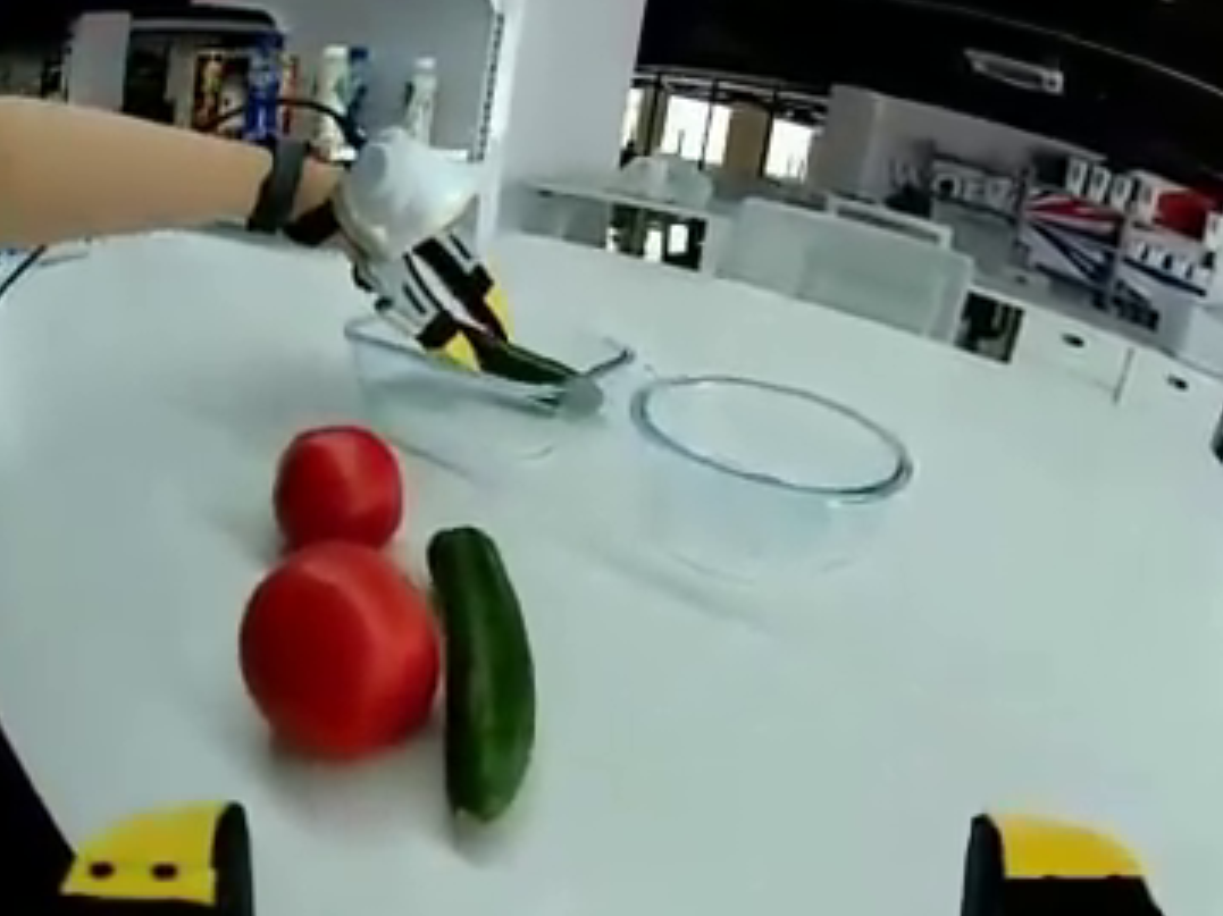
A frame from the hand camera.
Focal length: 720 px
need width of the cucumber near (488, 709)
Around 3.2 centimeters across.

Find the distance between the cucumber near (488, 709) and the red tomato near (338, 641).
My estimate is 5.7 centimeters.

Estimate the distance between the camera and the red tomato near (338, 641).
It's about 22.0 centimeters away.

Work out how far the cucumber near (488, 709) is from the camera's viewpoint.
The depth is 23.9 centimeters.

